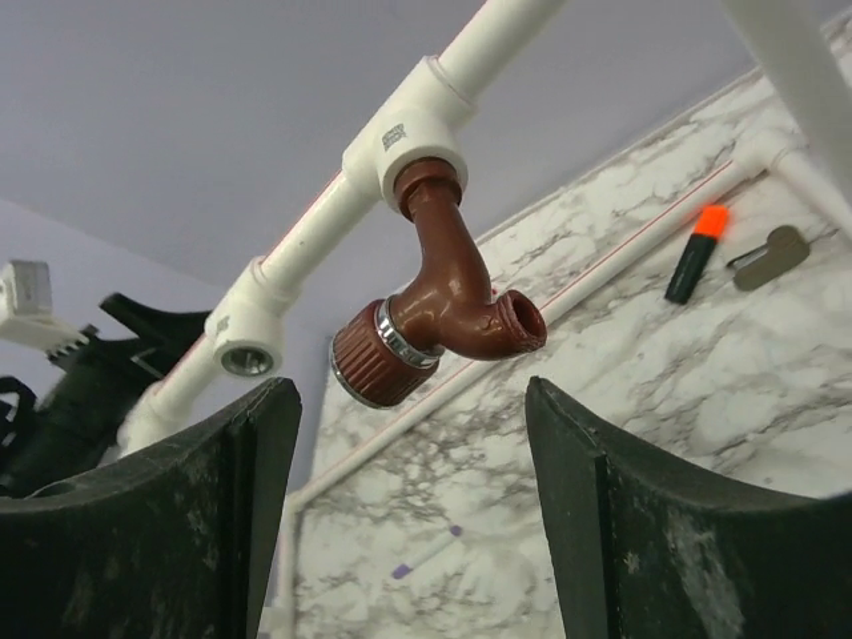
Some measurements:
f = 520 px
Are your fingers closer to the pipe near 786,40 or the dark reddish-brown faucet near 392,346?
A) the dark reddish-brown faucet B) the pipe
A
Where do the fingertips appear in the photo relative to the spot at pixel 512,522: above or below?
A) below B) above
B
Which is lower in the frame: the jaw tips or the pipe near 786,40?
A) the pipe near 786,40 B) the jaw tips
B
